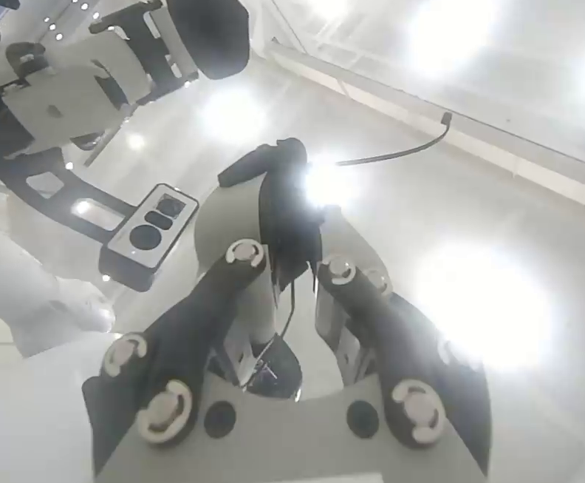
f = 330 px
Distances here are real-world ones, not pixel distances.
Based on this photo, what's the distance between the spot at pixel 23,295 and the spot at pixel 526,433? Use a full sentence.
The distance from the spot at pixel 23,295 to the spot at pixel 526,433 is 15.5 ft.
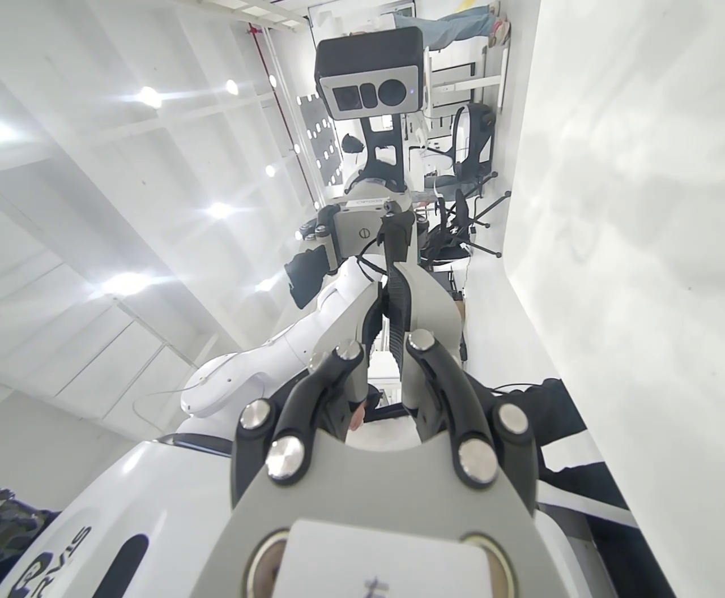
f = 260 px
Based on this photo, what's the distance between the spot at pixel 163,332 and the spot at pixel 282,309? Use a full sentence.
The distance from the spot at pixel 163,332 to the spot at pixel 282,309 is 5.8 ft.
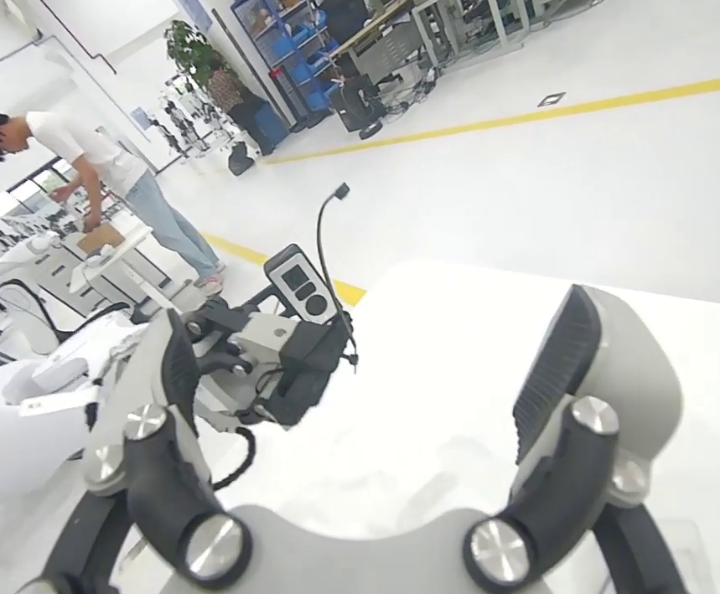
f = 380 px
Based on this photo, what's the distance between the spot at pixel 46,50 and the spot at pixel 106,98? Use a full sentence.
The distance from the spot at pixel 46,50 to the spot at pixel 106,98 is 2.6 ft.
